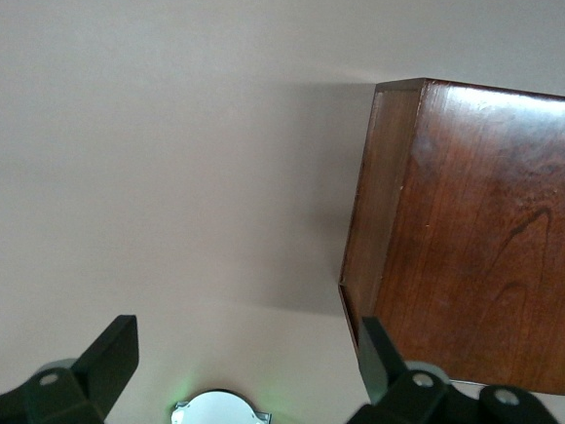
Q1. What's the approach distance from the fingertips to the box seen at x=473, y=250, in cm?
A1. 25.0 centimetres along the approach axis.

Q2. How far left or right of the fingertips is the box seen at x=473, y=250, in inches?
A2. Estimate: 9.2 inches right.

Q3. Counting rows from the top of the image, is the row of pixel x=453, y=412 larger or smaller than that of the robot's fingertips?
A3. The row number is larger for pixel x=453, y=412.

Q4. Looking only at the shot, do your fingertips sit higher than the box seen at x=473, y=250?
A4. No.

